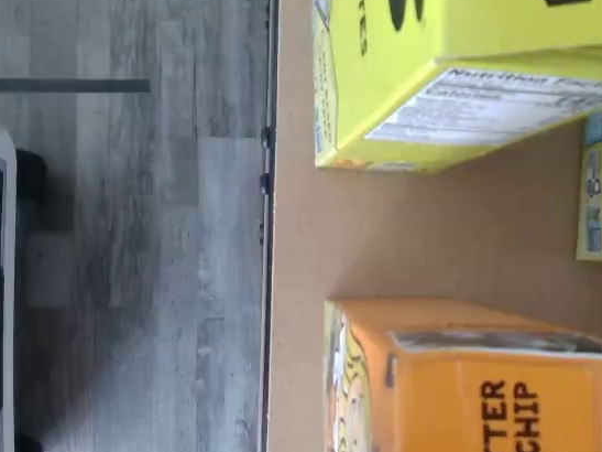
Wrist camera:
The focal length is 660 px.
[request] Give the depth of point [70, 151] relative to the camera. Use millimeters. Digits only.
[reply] 988
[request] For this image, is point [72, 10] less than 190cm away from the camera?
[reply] Yes.
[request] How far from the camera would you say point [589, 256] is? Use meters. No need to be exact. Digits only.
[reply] 0.26
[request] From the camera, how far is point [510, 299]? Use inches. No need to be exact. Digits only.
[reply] 11
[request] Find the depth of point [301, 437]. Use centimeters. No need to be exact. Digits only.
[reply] 26
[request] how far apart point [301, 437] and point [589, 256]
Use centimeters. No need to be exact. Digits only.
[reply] 14
